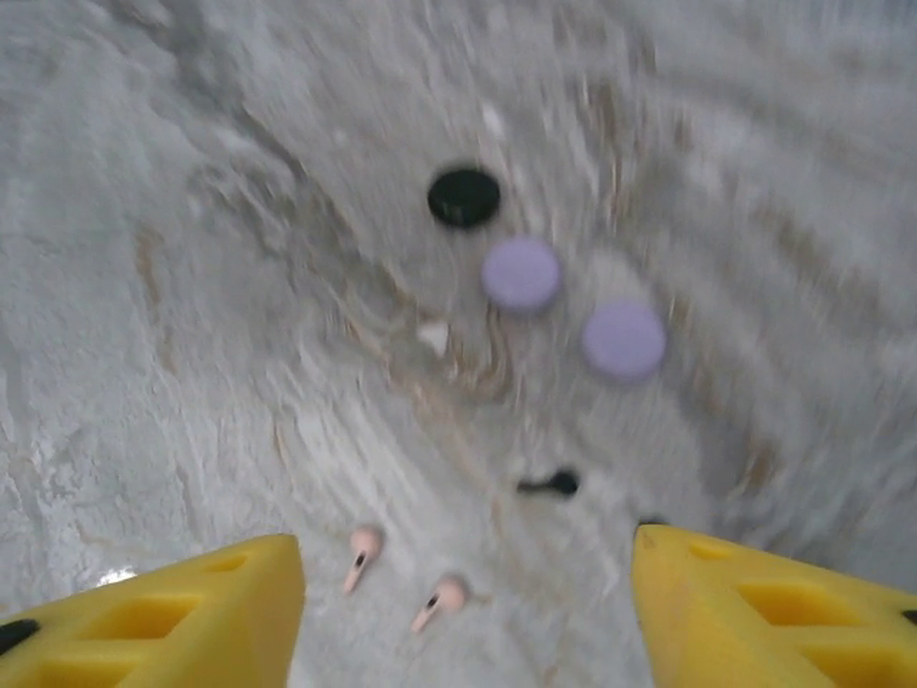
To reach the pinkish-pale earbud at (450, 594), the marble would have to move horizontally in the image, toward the right.
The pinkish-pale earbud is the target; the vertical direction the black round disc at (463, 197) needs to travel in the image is down.
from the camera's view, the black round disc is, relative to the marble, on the right.
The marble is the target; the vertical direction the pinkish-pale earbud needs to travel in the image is up.
